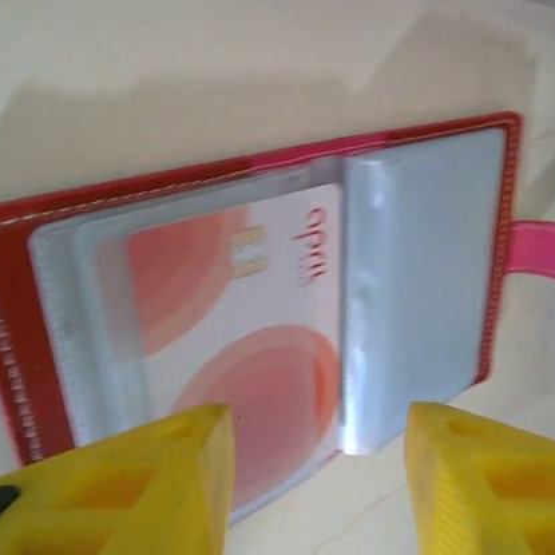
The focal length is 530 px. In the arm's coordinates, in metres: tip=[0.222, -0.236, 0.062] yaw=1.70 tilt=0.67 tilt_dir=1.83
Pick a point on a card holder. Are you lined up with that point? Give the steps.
Card holder: at (427, 187)
Where the gripper would land if lowered straight down: (214, 337)
Error right in the picture: about 0.068 m
Error up in the picture: about 0.024 m
Picture right, in the arm's axes = (cos(yaw), sin(yaw)) = (cos(1.70), sin(1.70)) = (-0.129, 0.992)
Picture up, in the arm's axes = (-sin(yaw), cos(yaw)) = (-0.992, -0.129)
Move = error right * picture right + error up * picture up = 0.068 * (-0.129, 0.992) + 0.024 * (-0.992, -0.129) = (-0.033, 0.064) m
Target = tip + move = (0.222, -0.236) + (-0.033, 0.064) = (0.189, -0.172) m
Distance to move = sqrt((-0.033)^2 + 0.064^2) = 0.072 m
Lined up (within 0.02 m)? 0.072 >= 0.02, so no
